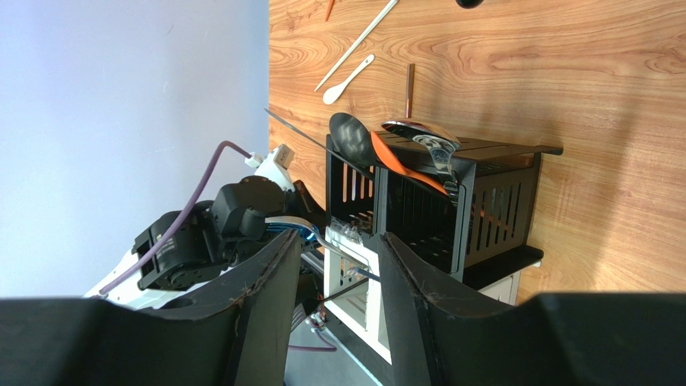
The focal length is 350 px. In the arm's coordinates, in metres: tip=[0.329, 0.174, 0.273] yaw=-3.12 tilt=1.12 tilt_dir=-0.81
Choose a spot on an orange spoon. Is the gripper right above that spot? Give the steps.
Orange spoon: pixel (382, 150)
Where the gripper would land: (585, 182)
Error right in the picture: about -0.079 m
Error up in the picture: about 0.030 m
Picture right, in the arm's axes = (cos(yaw), sin(yaw)) = (cos(-3.12), sin(-3.12)) = (-1.000, -0.022)
Picture up, in the arm's axes = (-sin(yaw), cos(yaw)) = (0.022, -1.000)
Move = error right * picture right + error up * picture up = -0.079 * (-1.000, -0.022) + 0.030 * (0.022, -1.000) = (0.080, -0.028) m
New position = tip + move = (0.329, 0.174) + (0.080, -0.028) = (0.409, 0.146) m
Distance to move = sqrt(0.080^2 + (-0.028)^2) = 0.085 m
Lined up (within 0.02 m)? 0.085 >= 0.02, so no
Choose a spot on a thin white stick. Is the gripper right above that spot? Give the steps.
Thin white stick: pixel (375, 22)
Where the gripper would land: (585, 182)
Error right in the picture: about -0.267 m
Error up in the picture: about 0.198 m
Picture right, in the arm's axes = (cos(yaw), sin(yaw)) = (cos(-3.12), sin(-3.12)) = (-1.000, -0.022)
Picture up, in the arm's axes = (-sin(yaw), cos(yaw)) = (0.022, -1.000)
Move = error right * picture right + error up * picture up = -0.267 * (-1.000, -0.022) + 0.198 * (0.022, -1.000) = (0.271, -0.192) m
New position = tip + move = (0.329, 0.174) + (0.271, -0.192) = (0.600, -0.018) m
Distance to move = sqrt(0.271^2 + (-0.192)^2) = 0.332 m
Lined up (within 0.02 m)? 0.332 >= 0.02, so no
